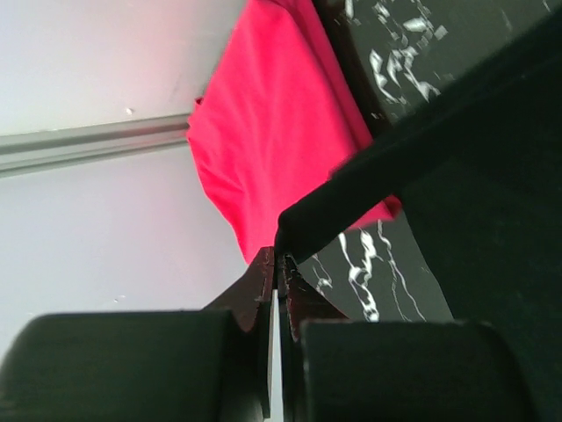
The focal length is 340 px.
For this image, determine the depth of the surface at (x=10, y=276). I need it in inches. A rough figure will do. Just the number.
12
When you look at this photo, can you tell me which of the two, the surface at (x=72, y=163) or the surface at (x=295, y=310), is positioned farther away from the camera that took it?
surface at (x=72, y=163)
Tell me which of the surface at (x=356, y=84) and the surface at (x=149, y=196) is more distant from the lens.
surface at (x=149, y=196)
If you stretched a string from the surface at (x=72, y=163) straight to the surface at (x=10, y=276), how long would it be (inches)? A rough figure will do. Just the number.
5
